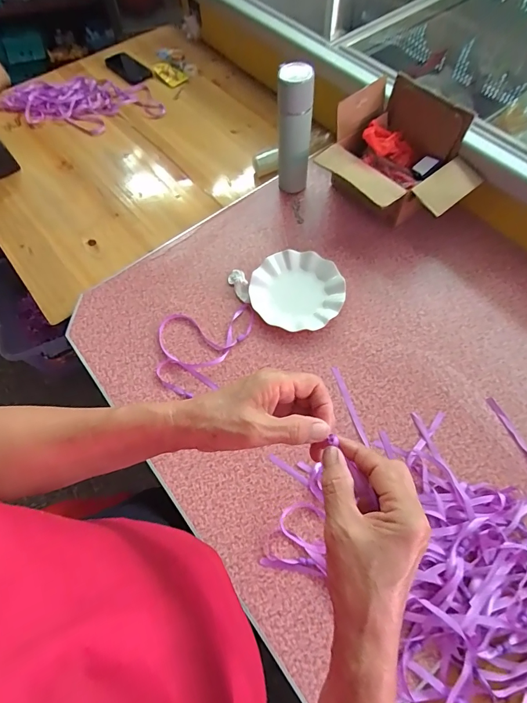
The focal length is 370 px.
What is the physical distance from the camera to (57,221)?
0.919m

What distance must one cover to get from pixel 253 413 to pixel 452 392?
49.0 cm

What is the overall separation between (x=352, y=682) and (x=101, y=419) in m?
0.257

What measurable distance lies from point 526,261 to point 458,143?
271mm

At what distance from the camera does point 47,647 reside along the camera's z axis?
0.177 meters

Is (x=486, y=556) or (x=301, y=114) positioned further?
(x=301, y=114)

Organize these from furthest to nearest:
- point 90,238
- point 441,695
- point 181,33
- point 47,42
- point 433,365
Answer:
point 47,42
point 181,33
point 90,238
point 433,365
point 441,695

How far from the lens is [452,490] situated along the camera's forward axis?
0.569 m

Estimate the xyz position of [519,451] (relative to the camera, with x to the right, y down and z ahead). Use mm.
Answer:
(413, 161, 595)

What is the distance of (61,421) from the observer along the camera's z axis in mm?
321

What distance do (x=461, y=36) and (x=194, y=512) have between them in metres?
2.065

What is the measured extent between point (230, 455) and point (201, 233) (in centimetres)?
48.9

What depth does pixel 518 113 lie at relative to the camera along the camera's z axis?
35.97 inches

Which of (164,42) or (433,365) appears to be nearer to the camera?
(433,365)

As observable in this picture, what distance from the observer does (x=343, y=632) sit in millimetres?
238

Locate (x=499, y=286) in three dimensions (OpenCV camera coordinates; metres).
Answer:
(0.466, -0.128, 0.728)

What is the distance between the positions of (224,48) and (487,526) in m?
1.394

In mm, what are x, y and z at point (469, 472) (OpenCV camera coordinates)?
(331, 193, 591)

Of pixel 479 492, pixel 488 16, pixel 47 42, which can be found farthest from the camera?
pixel 47 42

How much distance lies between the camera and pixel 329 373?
0.672 m

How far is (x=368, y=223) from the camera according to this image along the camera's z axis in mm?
817

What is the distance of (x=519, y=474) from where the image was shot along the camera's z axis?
22.88 inches

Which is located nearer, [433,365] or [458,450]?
[458,450]
